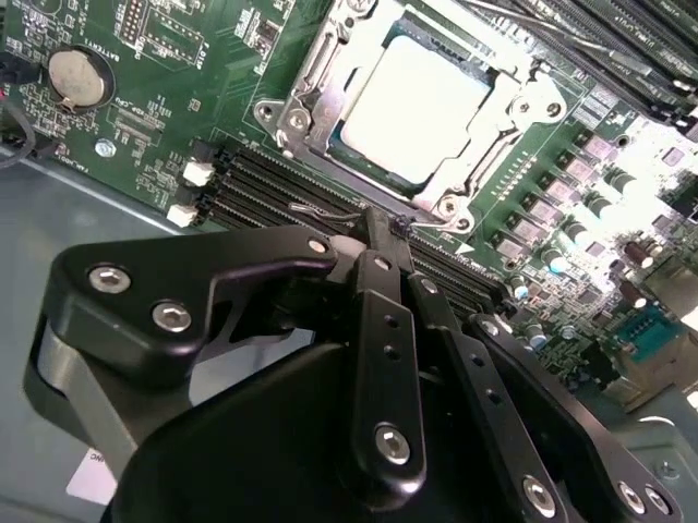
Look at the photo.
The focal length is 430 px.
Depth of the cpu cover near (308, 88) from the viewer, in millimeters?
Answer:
156 millimeters
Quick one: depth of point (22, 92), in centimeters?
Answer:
16.7 centimeters
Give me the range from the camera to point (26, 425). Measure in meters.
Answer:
0.248 meters
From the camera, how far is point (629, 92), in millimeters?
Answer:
156 millimeters
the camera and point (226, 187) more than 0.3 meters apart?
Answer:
No
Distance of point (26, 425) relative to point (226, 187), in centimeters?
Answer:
19.8 centimeters
